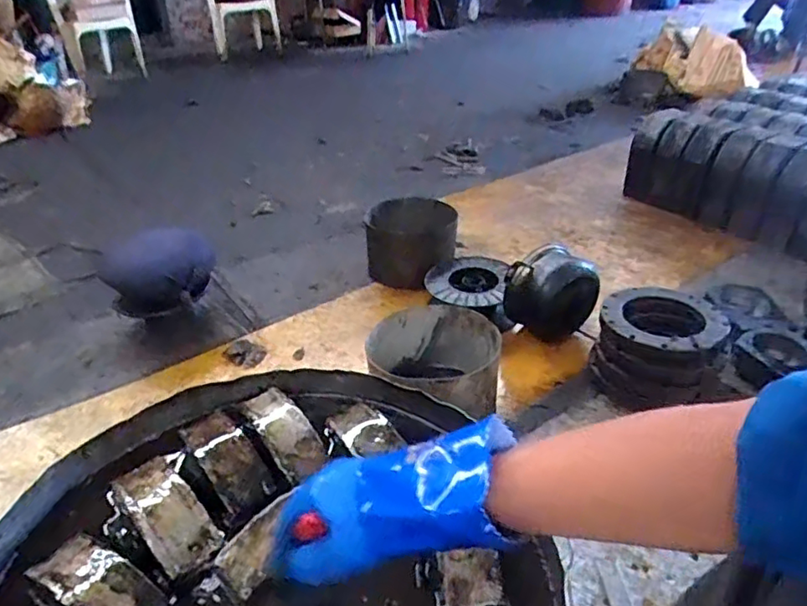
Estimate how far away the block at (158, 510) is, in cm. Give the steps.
Endpoints: (131, 471), (206, 568)
True span: about 13.5 cm
Span in the image = sqrt((206 - 131)^2 + (568 - 471)^2) = 123 px
Focal length: about 590 px
Distance from the camera = focal length * true span / span in the image = 590 * 13.5 / 123 = 64.8 cm
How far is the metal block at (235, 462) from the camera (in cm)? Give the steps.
Endpoints: (193, 422), (254, 513)
True span: about 13.0 cm
Span in the image = sqrt((254 - 193)^2 + (513 - 422)^2) = 110 px
Distance from the camera = focal length * true span / span in the image = 590 * 13.0 / 110 = 69.7 cm
